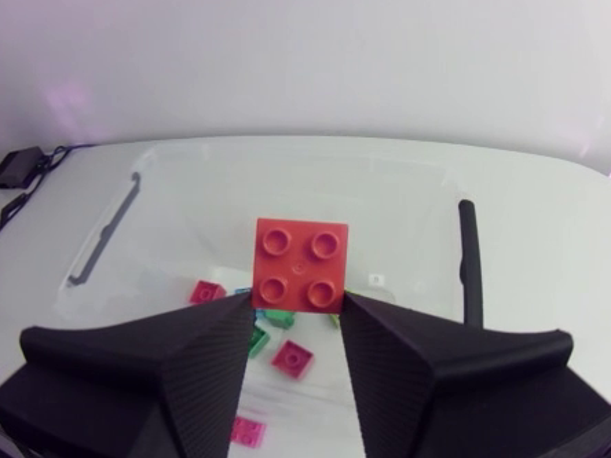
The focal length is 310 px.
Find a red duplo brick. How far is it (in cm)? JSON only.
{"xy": [302, 264], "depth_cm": 10.3}
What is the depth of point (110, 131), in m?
0.616
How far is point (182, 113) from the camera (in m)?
0.559
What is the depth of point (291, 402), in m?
0.278
